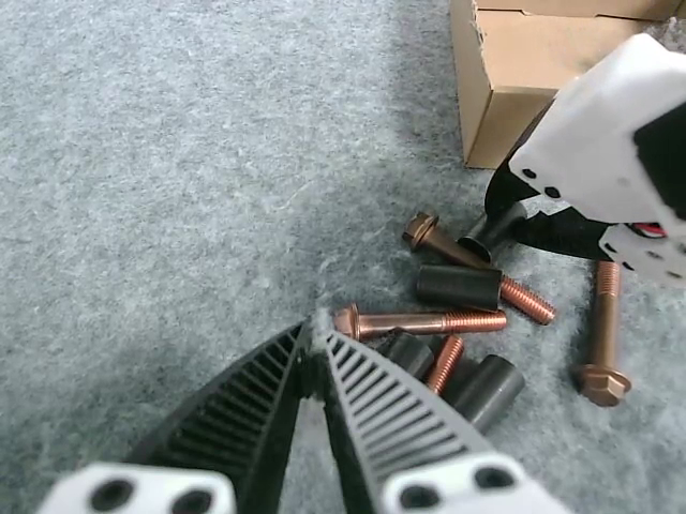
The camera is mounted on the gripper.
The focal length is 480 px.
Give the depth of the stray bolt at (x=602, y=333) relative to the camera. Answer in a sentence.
The stray bolt at (x=602, y=333) lies at roughly 20.2 centimeters from the camera.

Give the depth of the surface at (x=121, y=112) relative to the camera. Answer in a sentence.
The surface at (x=121, y=112) lies at roughly 27.7 centimeters from the camera.

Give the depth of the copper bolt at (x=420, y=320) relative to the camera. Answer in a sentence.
The copper bolt at (x=420, y=320) lies at roughly 20.1 centimeters from the camera.

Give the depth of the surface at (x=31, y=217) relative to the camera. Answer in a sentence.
The surface at (x=31, y=217) lies at roughly 23.5 centimeters from the camera.

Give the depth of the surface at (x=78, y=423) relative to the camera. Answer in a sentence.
The surface at (x=78, y=423) lies at roughly 18.3 centimeters from the camera.

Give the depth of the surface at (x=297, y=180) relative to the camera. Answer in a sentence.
The surface at (x=297, y=180) lies at roughly 25.2 centimeters from the camera.

